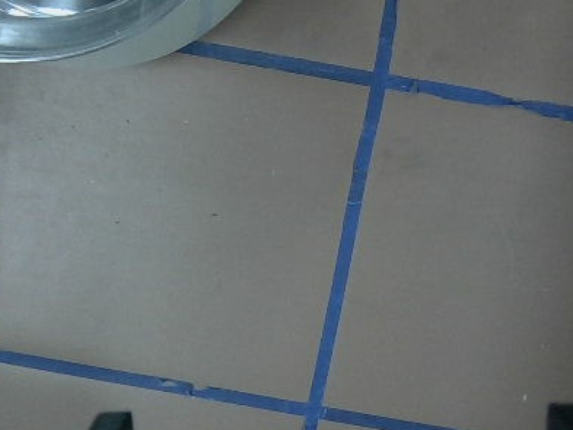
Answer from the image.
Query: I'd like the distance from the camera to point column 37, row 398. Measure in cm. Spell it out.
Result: Forty-nine centimetres.
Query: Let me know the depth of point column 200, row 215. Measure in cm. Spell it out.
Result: Forty-six centimetres.
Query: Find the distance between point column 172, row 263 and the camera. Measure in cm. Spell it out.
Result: Forty-seven centimetres.
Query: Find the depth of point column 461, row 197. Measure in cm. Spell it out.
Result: Forty-six centimetres.
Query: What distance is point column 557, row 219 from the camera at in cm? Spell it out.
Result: Forty-six centimetres.
